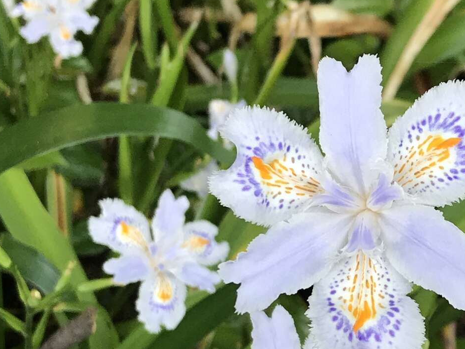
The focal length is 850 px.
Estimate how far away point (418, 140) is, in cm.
15.0
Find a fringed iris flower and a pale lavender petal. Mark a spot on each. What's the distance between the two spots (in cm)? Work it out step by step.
Fringed iris flower: at (363, 211), depth ~ 15.3 cm
Pale lavender petal: at (353, 120), depth ~ 14.7 cm
Gap in the image plane ~ 1.5 cm
Depth gap = 15.3 - 14.7 = 0.6 cm
Total distance = sqrt(gap in the image plane**2 + depth gap**2) = sqrt(1.5**2 + 0.6**2) = 1.6 cm
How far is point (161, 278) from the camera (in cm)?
22.3
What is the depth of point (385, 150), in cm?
14.8
